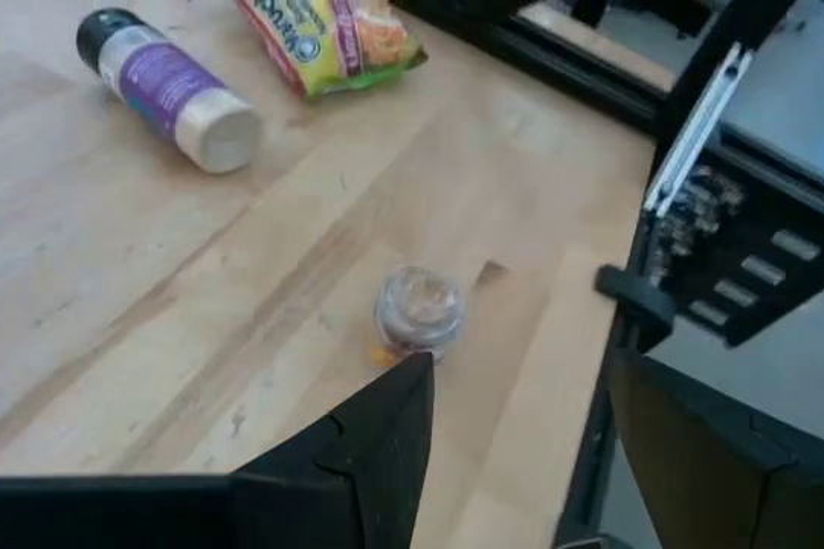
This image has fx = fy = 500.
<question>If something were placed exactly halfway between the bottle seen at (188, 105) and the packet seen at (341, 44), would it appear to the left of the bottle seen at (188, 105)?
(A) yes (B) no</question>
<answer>(B)</answer>
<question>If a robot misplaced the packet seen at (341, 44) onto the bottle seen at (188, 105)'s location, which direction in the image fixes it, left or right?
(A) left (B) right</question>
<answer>(B)</answer>
